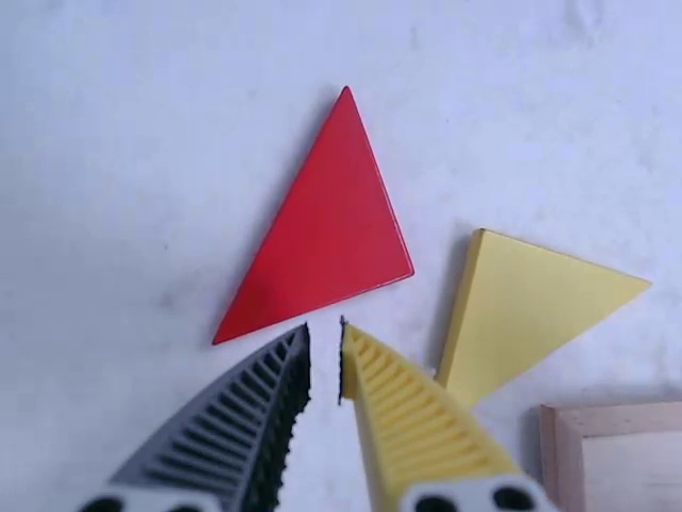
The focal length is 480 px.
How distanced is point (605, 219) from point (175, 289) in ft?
0.501

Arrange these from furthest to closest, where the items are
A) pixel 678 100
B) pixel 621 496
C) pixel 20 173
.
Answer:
pixel 678 100 → pixel 621 496 → pixel 20 173

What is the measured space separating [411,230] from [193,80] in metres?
0.087

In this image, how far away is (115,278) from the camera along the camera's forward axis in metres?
0.147

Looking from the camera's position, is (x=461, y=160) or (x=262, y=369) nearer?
(x=262, y=369)

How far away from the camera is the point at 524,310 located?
0.159 m

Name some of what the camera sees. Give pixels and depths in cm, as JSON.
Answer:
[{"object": "yellow triangle", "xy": [522, 310], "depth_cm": 15.9}, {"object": "red triangle", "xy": [324, 229], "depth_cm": 15.1}, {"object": "wooden tray", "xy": [566, 432], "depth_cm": 15.8}]

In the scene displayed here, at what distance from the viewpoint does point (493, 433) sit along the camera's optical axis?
162 millimetres

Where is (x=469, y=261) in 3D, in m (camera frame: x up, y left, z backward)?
(-0.001, -0.043, -0.161)

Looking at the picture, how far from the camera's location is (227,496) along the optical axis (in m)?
0.077

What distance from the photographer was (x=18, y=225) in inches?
5.67

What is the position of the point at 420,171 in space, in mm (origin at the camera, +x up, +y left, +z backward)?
(30, -27, -167)

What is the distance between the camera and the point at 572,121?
179 millimetres

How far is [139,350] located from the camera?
0.478 ft

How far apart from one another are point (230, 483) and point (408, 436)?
33mm

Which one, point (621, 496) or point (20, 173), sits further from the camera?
point (621, 496)

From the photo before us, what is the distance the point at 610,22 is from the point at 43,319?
22.5 centimetres

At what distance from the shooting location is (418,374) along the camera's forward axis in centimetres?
10.7
